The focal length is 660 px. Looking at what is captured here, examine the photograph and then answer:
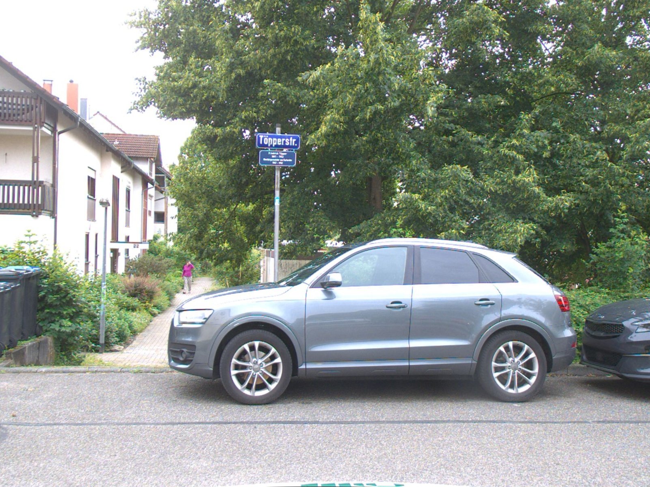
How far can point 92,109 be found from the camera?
5245 centimetres

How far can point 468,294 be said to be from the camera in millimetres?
6535

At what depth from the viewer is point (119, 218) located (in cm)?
3400

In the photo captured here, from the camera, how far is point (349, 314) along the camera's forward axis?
6372 millimetres

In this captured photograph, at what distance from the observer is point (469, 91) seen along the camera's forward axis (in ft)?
39.1

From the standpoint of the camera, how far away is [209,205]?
47.4 ft

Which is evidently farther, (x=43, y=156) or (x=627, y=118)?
(x=43, y=156)

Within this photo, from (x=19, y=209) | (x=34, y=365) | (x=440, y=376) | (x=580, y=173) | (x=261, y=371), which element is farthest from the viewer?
(x=19, y=209)

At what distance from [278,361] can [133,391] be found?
1.71 metres

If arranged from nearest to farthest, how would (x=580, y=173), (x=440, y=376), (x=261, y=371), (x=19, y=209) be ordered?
(x=261, y=371)
(x=440, y=376)
(x=580, y=173)
(x=19, y=209)

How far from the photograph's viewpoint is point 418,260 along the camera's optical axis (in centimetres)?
665

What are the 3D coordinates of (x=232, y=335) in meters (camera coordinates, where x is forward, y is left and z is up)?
(6.48, 0.91, -0.87)

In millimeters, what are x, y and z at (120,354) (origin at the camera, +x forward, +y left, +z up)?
(16020, 5009, -2596)

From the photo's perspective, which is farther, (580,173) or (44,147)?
(44,147)

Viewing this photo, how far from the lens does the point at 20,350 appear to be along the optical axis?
8.53 metres

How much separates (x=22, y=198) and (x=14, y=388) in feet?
57.2

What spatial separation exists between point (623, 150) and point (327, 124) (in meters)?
5.57

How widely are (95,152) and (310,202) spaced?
821 inches

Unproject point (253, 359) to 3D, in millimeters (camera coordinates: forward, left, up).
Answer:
(6285, 689, -1063)

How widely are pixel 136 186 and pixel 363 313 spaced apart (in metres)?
38.7

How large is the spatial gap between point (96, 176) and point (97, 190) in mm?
623

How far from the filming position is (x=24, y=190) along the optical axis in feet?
74.7

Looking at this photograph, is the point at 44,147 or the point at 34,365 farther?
the point at 44,147
